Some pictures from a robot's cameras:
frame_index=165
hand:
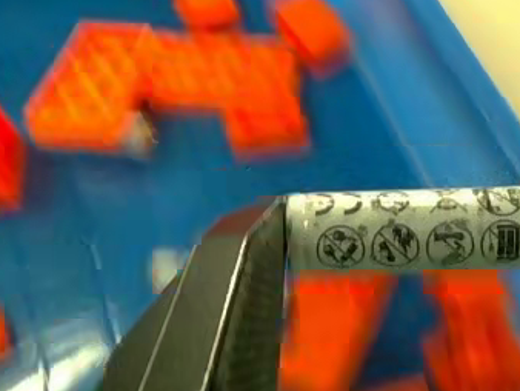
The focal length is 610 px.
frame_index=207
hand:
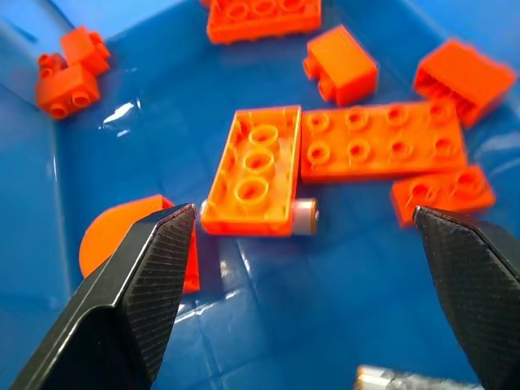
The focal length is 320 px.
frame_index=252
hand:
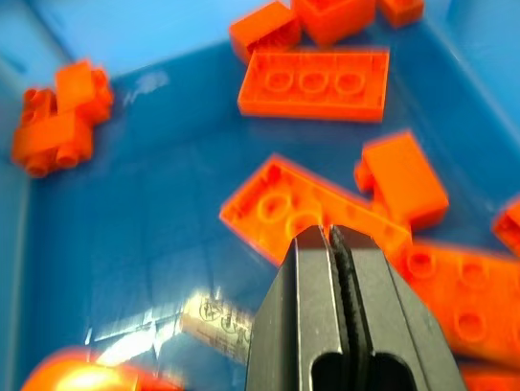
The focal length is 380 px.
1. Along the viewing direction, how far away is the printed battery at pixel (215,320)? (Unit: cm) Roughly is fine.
13 centimeters from the camera.
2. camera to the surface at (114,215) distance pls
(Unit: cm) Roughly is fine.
Roughly 17 centimeters.
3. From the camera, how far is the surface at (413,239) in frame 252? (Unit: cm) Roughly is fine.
14 centimeters, roughly.
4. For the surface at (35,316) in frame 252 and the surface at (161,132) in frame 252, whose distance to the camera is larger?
The farther one is the surface at (161,132) in frame 252.
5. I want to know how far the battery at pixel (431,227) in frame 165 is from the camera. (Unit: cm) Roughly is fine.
The camera is 10 centimeters from the battery at pixel (431,227) in frame 165.
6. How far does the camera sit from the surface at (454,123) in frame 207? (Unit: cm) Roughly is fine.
Somewhere near 13 centimeters.
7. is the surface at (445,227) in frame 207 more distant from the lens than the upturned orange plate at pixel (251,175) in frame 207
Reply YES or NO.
NO
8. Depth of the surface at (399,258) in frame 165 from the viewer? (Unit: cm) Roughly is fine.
Estimated at 10 centimeters.
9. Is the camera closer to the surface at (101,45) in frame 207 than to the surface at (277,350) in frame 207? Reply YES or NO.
NO
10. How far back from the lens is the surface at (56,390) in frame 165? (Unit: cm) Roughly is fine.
Roughly 21 centimeters.
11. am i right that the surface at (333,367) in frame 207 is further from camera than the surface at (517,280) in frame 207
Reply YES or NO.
YES
